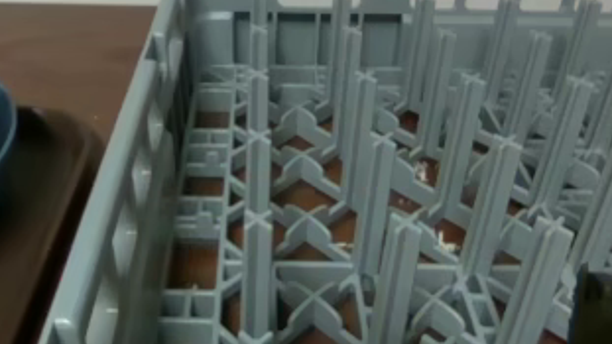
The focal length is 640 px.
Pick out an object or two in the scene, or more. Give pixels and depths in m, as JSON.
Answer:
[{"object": "rack wall", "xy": [122, 260], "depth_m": 0.240}]

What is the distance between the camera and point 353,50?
15.64 inches

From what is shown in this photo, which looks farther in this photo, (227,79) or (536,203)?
(227,79)

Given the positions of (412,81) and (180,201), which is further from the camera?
(412,81)

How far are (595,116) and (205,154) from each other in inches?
9.57

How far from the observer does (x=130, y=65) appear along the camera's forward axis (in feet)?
1.61

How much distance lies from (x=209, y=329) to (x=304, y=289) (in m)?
0.05

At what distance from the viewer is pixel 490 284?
1.038ft

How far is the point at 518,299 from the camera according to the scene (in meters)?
0.27

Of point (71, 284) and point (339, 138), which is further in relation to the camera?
point (339, 138)

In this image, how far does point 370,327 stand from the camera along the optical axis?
29.5cm

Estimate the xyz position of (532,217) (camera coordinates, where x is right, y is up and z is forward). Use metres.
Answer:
(0.121, -0.023, 0.364)

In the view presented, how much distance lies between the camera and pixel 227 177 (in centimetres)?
36.7

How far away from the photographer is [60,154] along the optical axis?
1.269 feet

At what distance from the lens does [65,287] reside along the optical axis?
0.19 meters

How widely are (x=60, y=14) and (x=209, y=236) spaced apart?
1.109ft

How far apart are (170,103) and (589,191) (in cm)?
23.9

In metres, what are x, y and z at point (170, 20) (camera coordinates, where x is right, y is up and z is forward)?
(-0.076, 0.084, 0.343)
